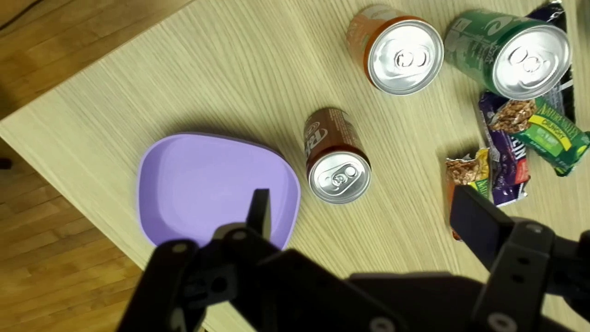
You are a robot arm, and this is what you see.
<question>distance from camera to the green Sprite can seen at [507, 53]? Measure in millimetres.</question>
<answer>242 mm</answer>
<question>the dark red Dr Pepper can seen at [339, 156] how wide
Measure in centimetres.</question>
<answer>5.3 cm</answer>
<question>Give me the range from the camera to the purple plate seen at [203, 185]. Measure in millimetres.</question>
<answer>410 mm</answer>
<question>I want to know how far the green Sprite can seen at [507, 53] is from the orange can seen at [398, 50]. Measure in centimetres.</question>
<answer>7.9 cm</answer>
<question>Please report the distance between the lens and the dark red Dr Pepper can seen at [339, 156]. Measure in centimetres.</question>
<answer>27.6 cm</answer>
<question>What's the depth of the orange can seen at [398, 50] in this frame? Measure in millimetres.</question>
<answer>240 mm</answer>
